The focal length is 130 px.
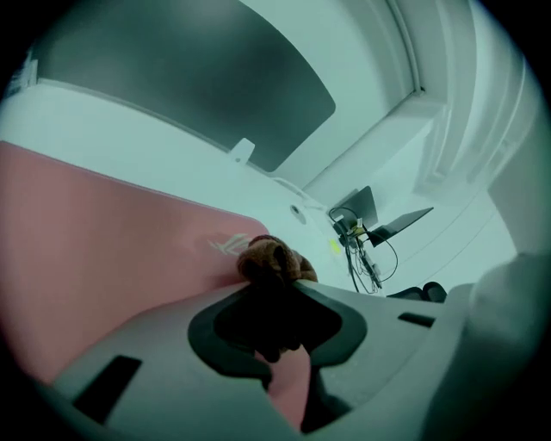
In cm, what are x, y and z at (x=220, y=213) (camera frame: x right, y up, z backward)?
(-6.9, 0.9, -15.7)

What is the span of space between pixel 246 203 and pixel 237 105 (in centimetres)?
18.4

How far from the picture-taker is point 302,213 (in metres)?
0.384

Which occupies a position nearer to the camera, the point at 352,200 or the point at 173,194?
the point at 173,194

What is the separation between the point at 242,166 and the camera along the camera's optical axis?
28.3 cm

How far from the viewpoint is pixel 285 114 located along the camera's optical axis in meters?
0.220

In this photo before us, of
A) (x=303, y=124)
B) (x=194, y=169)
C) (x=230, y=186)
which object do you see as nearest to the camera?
(x=194, y=169)

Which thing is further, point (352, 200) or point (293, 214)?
point (352, 200)

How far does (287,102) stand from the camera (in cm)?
20.2

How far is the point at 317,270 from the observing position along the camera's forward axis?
247 millimetres

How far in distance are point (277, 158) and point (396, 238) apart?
58.77 inches

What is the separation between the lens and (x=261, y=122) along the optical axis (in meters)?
0.225

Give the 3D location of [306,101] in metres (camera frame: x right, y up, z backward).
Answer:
(0.064, 0.240, -0.204)

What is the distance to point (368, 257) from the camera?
2.651 feet

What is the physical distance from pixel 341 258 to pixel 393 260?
4.101 feet

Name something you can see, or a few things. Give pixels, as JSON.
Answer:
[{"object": "cloth", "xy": [269, 256]}]

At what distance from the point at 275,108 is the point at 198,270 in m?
0.290

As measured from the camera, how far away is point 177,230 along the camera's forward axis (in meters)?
0.106
